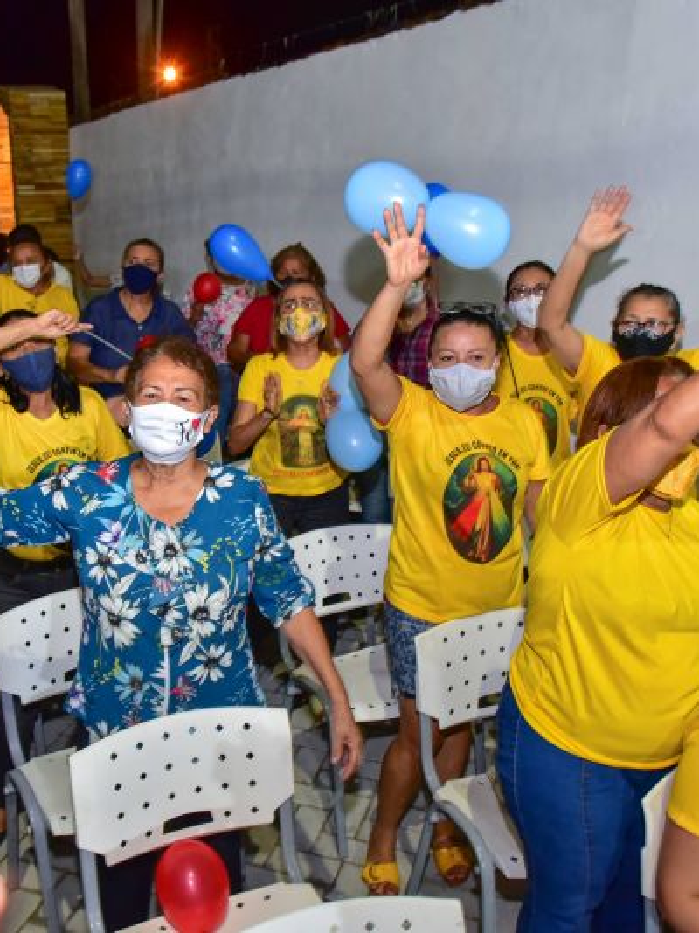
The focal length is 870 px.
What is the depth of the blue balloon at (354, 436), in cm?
329.3
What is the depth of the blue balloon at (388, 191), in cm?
288.7
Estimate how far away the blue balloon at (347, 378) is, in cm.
330.9
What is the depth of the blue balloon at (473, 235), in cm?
293.6
